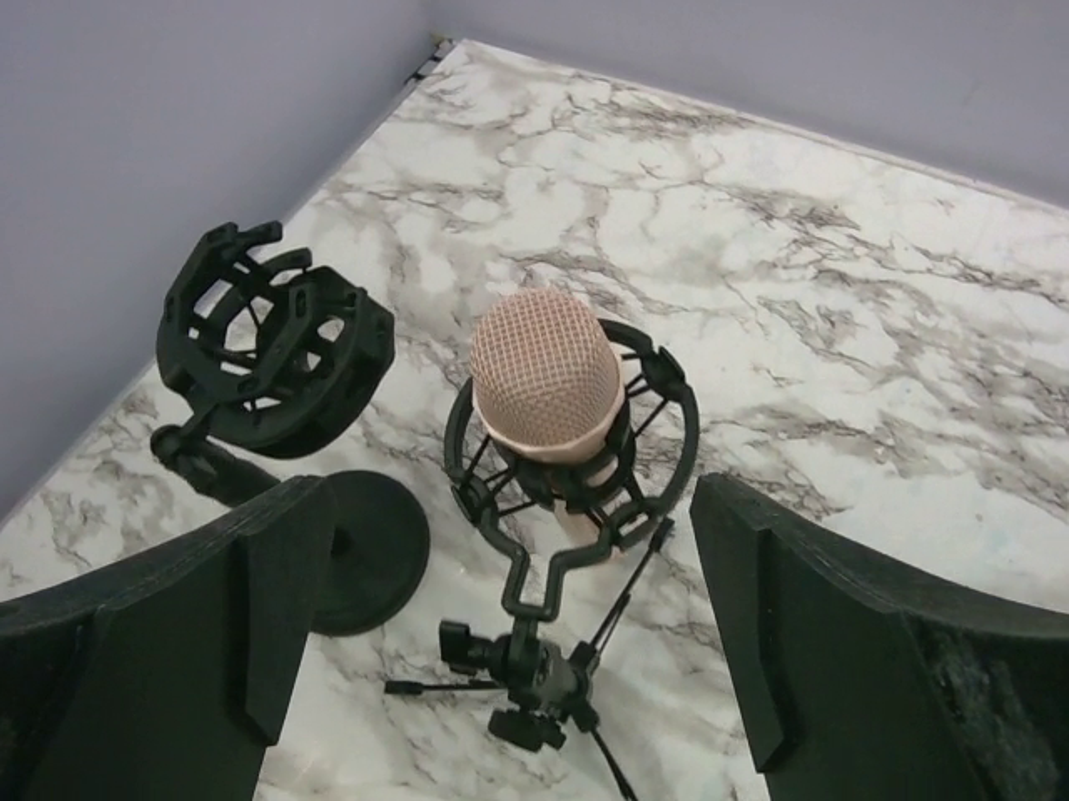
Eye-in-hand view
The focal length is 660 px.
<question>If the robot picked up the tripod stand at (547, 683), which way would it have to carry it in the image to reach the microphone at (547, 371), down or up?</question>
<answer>up</answer>
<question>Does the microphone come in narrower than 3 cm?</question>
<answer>no</answer>
